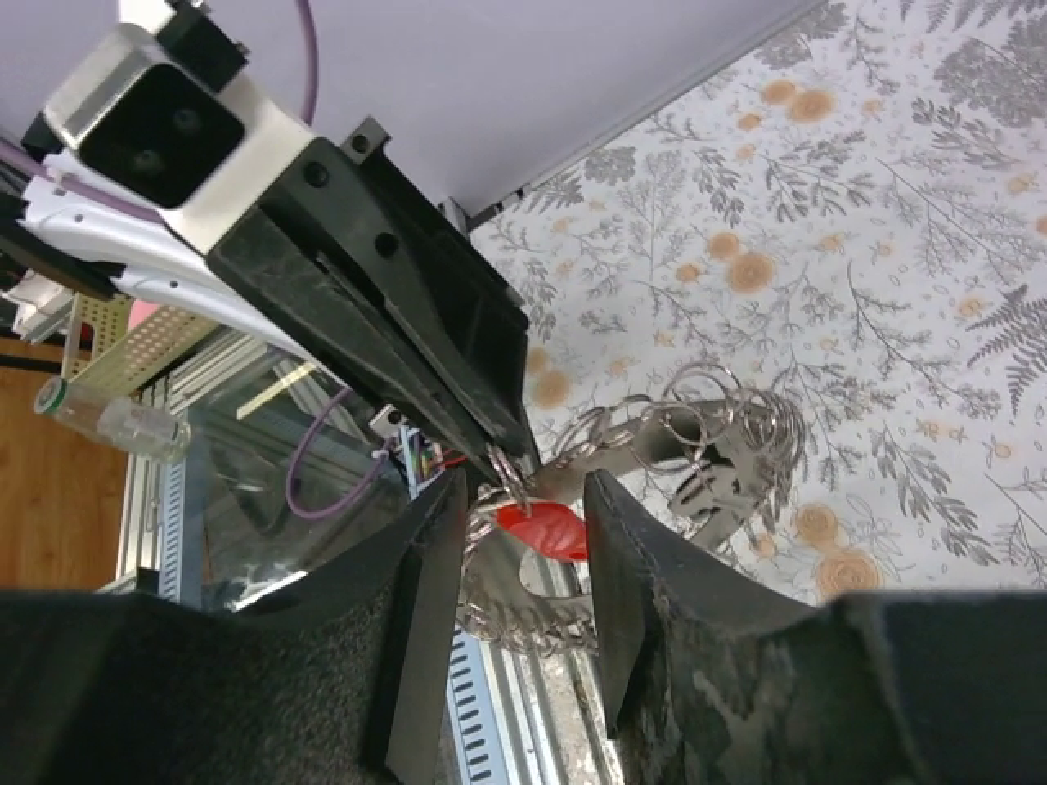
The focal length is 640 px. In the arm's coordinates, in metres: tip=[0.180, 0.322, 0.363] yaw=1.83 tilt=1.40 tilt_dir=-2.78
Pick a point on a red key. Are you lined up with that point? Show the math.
Red key: pixel (550, 530)
Spot straight below the gripper: (786, 652)
Offset right in the image ≈ -0.013 m
Offset up in the image ≈ -0.001 m
Image right, in the arm's axes = (cos(yaw), sin(yaw)) = (cos(1.83), sin(1.83)) = (-0.256, 0.967)
Image up, in the arm's axes = (-sin(yaw), cos(yaw)) = (-0.967, -0.256)
Move = offset right × image right + offset up × image up = -0.013 × (-0.256, 0.967) + (-0.001) × (-0.967, -0.256) = (0.004, -0.012) m
New position = tip + move = (0.180, 0.322) + (0.004, -0.012) = (0.184, 0.310) m
Length of the move = √(0.004² + (-0.012)²) = 0.013 m
Lined up (within 0.02 m)? 0.013 < 0.02, so yes
